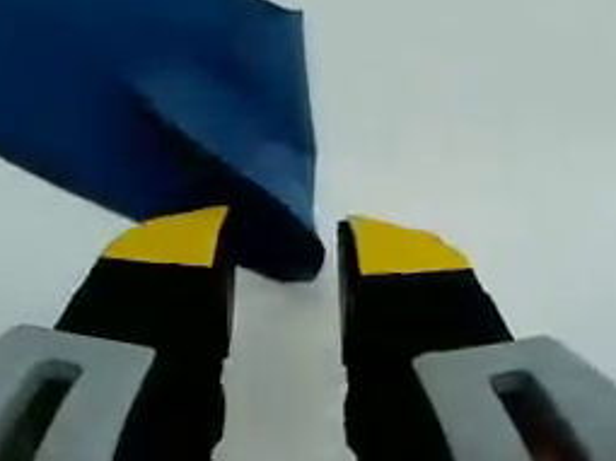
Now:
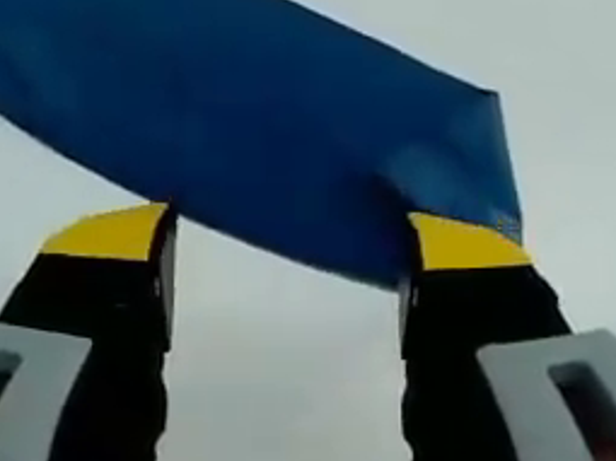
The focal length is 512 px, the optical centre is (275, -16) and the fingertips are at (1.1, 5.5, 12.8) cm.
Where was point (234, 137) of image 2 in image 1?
[14, 53]
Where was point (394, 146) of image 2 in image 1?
[166, 65]
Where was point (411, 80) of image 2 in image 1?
out of view
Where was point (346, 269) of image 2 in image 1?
[97, 195]
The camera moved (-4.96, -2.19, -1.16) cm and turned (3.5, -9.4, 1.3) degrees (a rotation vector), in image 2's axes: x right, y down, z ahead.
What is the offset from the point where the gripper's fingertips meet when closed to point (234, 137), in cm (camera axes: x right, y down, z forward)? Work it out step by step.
Same point in image 1: (14, 53)
Lens distortion: too large to triangulate
Depth ≈ 19.0 cm
Right of the camera ≈ -1.6 cm
Down from the camera ≈ 5.9 cm
From the fingertips = (right, down, depth) - fingertips = (-1.6, 5.9, 19.0) - (1.1, 5.5, 12.8) = (-2.7, 0.4, 6.2) cm
Is that point where the fingertips would close? no
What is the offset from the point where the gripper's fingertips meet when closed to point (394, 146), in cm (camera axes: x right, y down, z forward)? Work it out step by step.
Same point in image 1: (166, 65)
Lens distortion: small
Corrected for the turn = (166, 65) rotated by (-3.5, 9.4, -1.3) degrees = (253, 97)
Disparity in x = 253 - 394 = -141 px
Pixels from centre = 253 - 275 = -22 px
Depth = (focal length × move right - pixels from centre × move ahead) / disparity = (512 × (-4.96) - (-22) × (-1.16)) / (-141) = (-2539.52 - 25.52) / (-141) = -2565.04 / (-141) = 18.2 cm
Right of the camera ≈ 4.5 cm
Down from the camera ≈ 6.1 cm
From the fingertips = (right, down, depth) - fingertips = (4.5, 6.1, 18.2) - (1.1, 5.5, 12.8) = (3.4, 0.6, 5.4) cm
Is that point where the fingertips would close? no
